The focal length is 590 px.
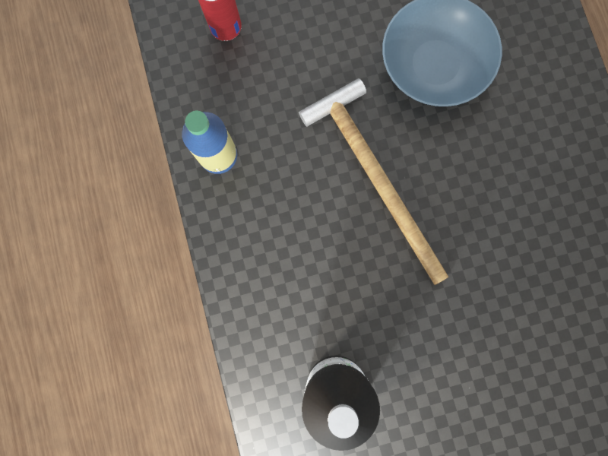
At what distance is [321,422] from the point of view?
618 mm

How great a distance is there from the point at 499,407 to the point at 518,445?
0.060m

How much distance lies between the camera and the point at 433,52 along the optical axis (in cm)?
95.6

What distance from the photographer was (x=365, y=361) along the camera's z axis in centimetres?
89.2

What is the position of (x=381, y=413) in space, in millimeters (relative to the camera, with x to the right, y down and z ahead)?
(117, 278, 880)

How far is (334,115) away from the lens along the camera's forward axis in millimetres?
929

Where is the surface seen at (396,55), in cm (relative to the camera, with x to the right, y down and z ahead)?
(14.9, -27.7, 94.3)

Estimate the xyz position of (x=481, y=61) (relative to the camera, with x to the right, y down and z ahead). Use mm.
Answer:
(283, -266, 935)

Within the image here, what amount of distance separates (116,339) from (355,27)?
1.175 metres

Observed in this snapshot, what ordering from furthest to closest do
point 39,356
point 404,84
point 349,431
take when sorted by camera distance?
point 39,356, point 404,84, point 349,431

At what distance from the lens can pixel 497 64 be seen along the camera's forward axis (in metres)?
0.903

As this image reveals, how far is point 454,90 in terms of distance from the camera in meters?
0.940

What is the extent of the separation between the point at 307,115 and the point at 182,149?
209 millimetres

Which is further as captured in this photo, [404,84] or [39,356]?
[39,356]

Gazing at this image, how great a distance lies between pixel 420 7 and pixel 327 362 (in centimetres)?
57.1

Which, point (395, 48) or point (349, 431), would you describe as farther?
point (395, 48)

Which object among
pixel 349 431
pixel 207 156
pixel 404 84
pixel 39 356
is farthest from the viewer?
pixel 39 356

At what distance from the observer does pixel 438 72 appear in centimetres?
95.1

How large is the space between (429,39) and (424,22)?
1.08 inches

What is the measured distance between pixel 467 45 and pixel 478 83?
75mm

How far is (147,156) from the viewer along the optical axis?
1.791 m

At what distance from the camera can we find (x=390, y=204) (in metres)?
0.903
